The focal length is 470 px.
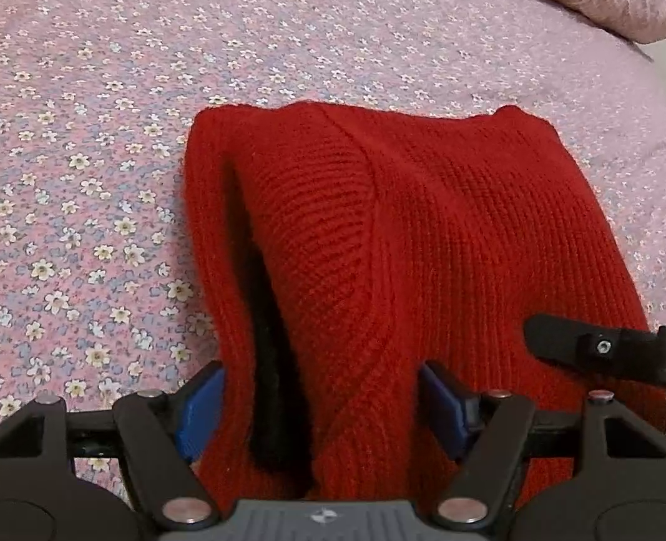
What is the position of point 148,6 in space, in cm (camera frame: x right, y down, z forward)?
(-15.0, -21.4, 31.5)

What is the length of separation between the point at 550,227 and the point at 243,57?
24.2 cm

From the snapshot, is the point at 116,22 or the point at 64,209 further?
the point at 116,22

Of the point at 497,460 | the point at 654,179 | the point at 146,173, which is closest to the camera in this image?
the point at 497,460

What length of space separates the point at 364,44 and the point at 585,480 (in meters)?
0.381

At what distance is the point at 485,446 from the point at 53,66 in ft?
1.088

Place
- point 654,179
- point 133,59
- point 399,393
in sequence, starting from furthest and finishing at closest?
1. point 654,179
2. point 133,59
3. point 399,393

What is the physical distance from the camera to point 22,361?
0.173m

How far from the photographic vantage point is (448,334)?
0.160m

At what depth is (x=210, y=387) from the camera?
0.123 meters

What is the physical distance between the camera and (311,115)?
19.0 cm

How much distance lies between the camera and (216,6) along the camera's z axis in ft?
1.107

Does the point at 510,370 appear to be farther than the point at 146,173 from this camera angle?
No

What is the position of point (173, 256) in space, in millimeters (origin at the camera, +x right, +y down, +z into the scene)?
(-80, -7, 225)

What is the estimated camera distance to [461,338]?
0.526 ft

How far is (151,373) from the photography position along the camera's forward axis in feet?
0.635

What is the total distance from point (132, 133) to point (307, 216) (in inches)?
6.20

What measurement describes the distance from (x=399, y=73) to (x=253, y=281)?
0.864ft

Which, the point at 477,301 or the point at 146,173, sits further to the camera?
the point at 146,173

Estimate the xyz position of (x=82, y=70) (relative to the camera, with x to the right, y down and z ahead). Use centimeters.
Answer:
(-17.0, -13.6, 26.4)

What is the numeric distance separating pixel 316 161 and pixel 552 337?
0.116 m

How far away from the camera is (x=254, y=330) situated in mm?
168

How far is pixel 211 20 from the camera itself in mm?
327
